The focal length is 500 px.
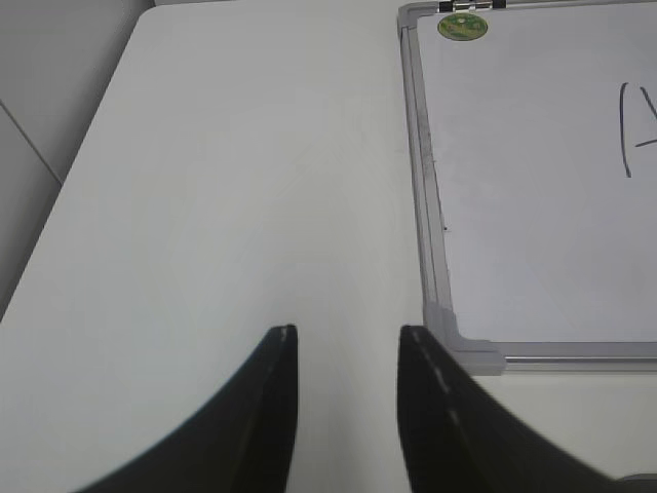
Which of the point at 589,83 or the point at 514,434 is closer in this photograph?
the point at 514,434

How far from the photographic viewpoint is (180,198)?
0.444m

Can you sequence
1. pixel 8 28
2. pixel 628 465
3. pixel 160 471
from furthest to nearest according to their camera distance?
pixel 8 28
pixel 628 465
pixel 160 471

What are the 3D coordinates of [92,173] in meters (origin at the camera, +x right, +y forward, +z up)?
(-0.220, 0.467, 0.055)

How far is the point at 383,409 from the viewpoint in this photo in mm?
325

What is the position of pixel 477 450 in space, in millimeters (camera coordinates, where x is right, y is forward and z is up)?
(20, 70, -30)

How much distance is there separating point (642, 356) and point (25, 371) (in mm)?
417

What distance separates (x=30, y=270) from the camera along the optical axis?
0.399m

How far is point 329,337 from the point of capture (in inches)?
14.09

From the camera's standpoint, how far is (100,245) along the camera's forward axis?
413 mm

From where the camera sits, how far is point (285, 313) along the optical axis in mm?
370

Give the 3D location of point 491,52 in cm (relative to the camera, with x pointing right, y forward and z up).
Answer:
(17.9, 56.8, 20.1)

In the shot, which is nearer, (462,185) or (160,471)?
(160,471)

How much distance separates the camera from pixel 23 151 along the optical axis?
1.473 ft

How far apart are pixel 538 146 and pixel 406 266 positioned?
0.187 meters

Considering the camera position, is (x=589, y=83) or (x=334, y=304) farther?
(x=589, y=83)

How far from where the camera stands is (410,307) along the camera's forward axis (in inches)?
14.63

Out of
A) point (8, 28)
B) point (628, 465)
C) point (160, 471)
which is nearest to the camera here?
point (160, 471)

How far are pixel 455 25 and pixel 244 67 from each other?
0.832ft

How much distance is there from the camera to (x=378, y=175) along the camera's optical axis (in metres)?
0.459

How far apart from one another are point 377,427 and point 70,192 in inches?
13.10

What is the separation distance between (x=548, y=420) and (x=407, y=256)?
0.149 meters

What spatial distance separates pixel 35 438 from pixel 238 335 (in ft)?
0.452
